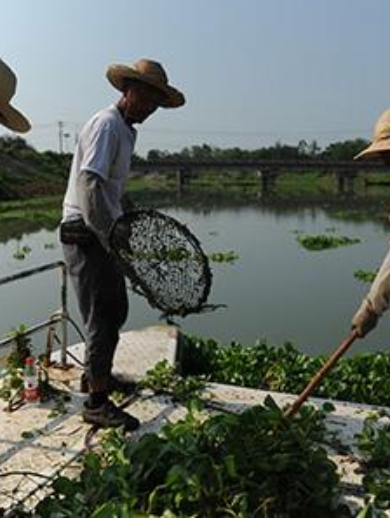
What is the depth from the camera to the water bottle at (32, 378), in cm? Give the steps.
Edge pixels: (30, 356), (32, 402)
Real size across the view ≈ 29.7 cm
Size in pixels = √((32 - 30)² + (402 - 356)²) = 46 px
Focal length ≈ 590 px
Distance = focal length × real size / size in pixels = 590 × 29.7 / 46 = 380.9 cm
